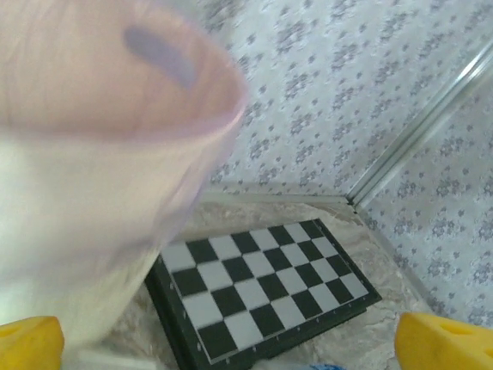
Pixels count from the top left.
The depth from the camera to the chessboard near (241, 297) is 444 millimetres.
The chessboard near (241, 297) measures 179 millimetres across.
